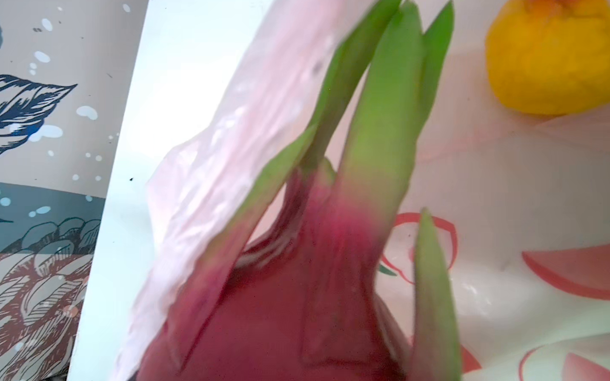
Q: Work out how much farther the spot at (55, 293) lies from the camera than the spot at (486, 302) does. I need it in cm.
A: 20.3
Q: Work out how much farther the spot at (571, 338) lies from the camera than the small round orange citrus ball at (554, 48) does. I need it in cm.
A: 2.2
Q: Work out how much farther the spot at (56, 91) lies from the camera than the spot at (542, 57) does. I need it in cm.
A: 21.9
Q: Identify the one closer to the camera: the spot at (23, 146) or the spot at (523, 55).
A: spot at (523, 55)
